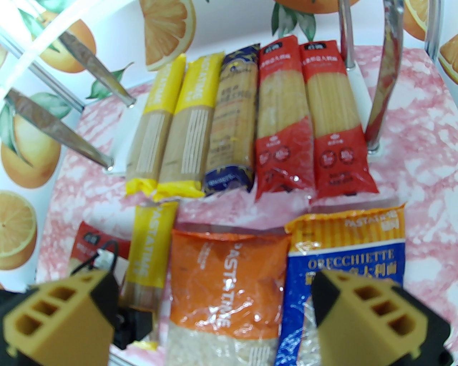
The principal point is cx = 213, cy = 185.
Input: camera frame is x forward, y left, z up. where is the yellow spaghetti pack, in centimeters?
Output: (36.9, 10.6, -14.1)
